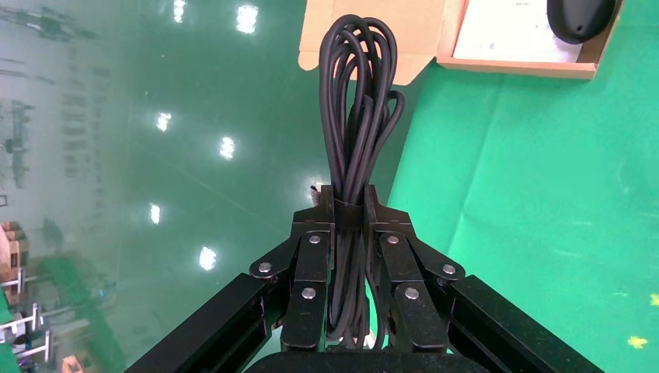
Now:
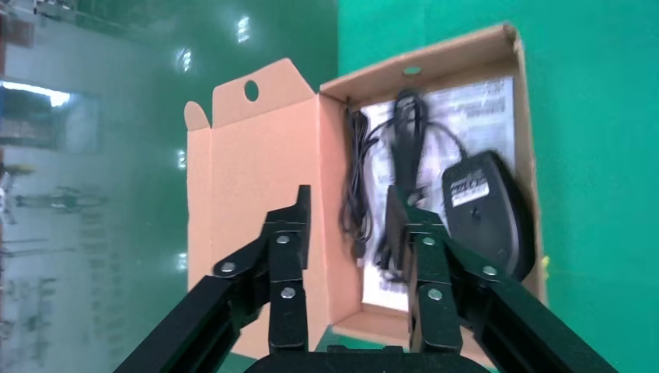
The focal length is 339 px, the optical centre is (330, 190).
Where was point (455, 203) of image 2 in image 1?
out of view
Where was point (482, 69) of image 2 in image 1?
out of view
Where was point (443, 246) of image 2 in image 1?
on the gripper
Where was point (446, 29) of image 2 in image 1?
out of view
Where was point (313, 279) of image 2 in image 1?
[429, 27]
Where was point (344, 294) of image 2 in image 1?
[447, 44]
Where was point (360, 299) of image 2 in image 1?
[454, 54]
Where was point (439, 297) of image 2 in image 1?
on the gripper
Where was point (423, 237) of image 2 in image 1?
on the gripper
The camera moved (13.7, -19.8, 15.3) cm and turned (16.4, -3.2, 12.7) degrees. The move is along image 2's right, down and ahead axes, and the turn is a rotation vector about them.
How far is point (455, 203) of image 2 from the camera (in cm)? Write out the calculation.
In image 1: out of view, so can't triangulate
Depth by eye ≈ 26.6 cm
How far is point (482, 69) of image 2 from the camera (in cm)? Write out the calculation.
In image 1: out of view, so can't triangulate
Depth by eye ≈ 26.9 cm
